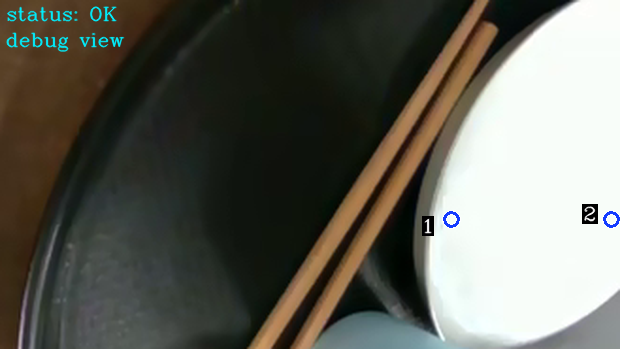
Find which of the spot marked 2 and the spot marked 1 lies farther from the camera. Of the two, the spot marked 2 and the spot marked 1, the farther is the spot marked 2.
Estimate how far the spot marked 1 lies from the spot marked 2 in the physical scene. A string stretched from the spot marked 2 to the spot marked 1 would measure 9.7 centimeters.
